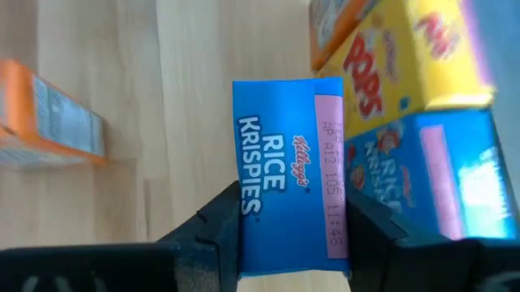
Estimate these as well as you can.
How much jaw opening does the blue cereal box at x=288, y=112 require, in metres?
It's about 0.034 m across.
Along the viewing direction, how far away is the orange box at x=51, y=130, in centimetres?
Maybe 16.3 cm.
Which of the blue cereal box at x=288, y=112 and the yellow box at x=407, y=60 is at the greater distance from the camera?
The yellow box is more distant.
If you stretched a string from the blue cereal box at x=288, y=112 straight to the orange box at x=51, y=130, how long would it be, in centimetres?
I get 15.8 cm.
